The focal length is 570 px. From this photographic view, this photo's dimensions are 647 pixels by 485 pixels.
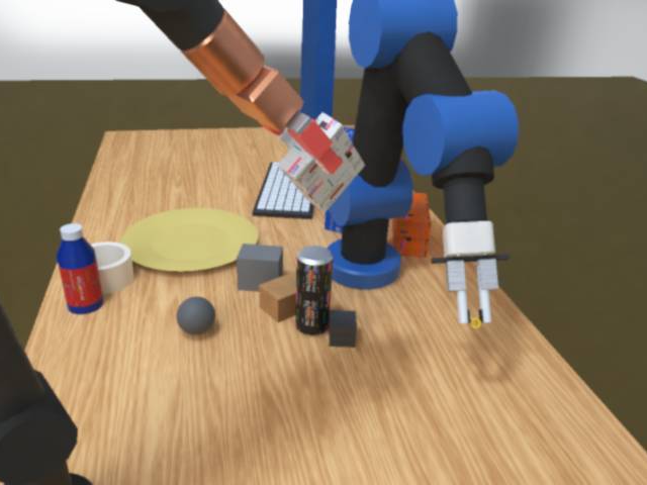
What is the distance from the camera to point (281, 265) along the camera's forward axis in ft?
3.22

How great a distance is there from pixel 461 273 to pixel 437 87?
0.25 meters

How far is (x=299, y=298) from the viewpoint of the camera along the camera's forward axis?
0.84 meters

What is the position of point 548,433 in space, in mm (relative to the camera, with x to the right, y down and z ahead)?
(284, 241, 712)

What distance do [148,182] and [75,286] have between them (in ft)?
1.78

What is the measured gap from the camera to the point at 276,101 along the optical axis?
1.691 ft

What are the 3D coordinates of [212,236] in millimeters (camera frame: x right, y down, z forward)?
(-220, -11, 1127)

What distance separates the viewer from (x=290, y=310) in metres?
0.90

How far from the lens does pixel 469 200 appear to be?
73.3 centimetres

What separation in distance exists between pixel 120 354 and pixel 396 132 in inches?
20.46

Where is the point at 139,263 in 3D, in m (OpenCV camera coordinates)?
(-0.327, 0.037, 1.008)

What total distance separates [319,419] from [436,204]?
231.2 centimetres

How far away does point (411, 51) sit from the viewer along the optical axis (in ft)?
2.47

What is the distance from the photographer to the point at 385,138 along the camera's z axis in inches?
33.89

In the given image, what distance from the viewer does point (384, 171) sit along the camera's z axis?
0.90 m

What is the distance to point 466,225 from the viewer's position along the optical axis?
72.9 cm

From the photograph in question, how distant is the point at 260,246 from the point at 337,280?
14.7 centimetres

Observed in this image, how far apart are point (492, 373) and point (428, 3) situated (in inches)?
20.40
